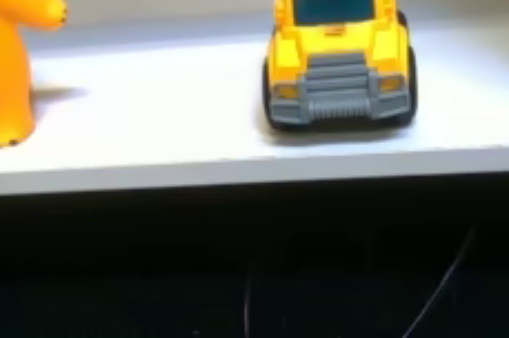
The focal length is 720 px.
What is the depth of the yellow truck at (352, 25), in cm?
29.2
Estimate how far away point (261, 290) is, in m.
0.374
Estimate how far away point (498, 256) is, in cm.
37.5
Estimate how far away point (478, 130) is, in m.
0.301
